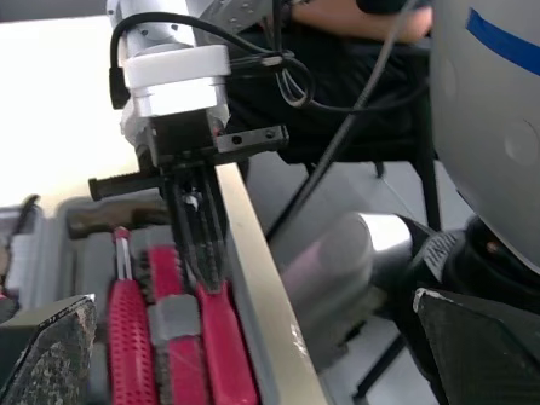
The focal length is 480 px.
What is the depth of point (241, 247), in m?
0.325
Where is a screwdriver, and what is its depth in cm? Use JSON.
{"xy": [133, 387], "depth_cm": 23.2}
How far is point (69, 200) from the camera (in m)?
0.337
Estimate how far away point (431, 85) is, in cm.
25.2
